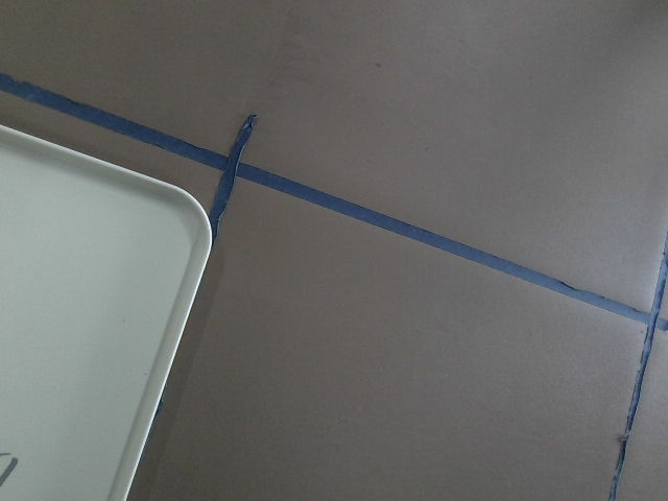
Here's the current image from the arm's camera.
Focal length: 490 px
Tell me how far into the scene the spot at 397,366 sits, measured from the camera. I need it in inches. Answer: 14.4 in
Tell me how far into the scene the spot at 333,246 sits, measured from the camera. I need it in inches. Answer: 13.8 in
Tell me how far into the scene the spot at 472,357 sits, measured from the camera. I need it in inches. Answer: 15.2 in
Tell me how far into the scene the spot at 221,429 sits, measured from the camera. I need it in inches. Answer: 12.8 in
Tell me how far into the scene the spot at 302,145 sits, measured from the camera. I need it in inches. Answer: 13.5 in
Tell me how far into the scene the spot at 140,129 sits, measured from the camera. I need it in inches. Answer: 12.2 in
